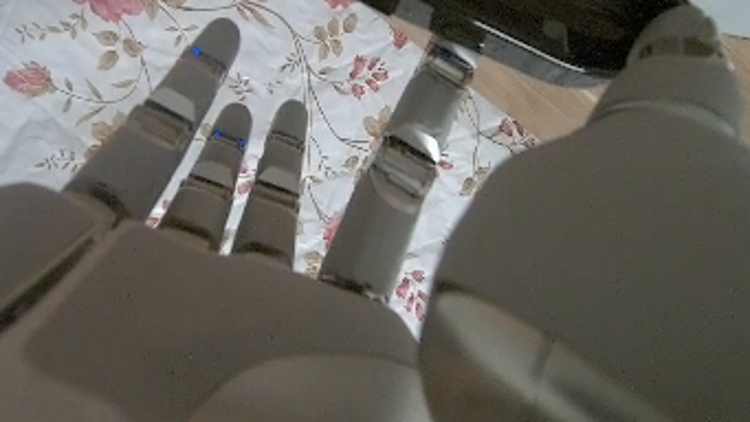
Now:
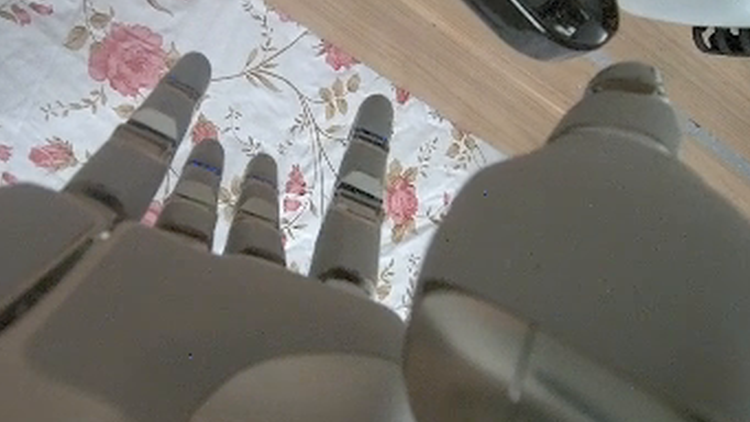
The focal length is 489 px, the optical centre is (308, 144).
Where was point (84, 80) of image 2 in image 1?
[63, 1]
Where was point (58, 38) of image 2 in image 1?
out of view
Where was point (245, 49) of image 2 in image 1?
out of view
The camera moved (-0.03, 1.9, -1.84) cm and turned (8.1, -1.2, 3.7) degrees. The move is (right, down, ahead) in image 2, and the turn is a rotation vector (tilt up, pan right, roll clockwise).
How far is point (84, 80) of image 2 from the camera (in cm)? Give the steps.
Same point in image 1: (63, 1)
Lens distortion: small, but non-square pixels can throw off triangulation
Depth ≈ 55.4 cm
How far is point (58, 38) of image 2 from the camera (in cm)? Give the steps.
Same point in image 1: out of view, so can't triangulate
Depth ≈ 54.7 cm
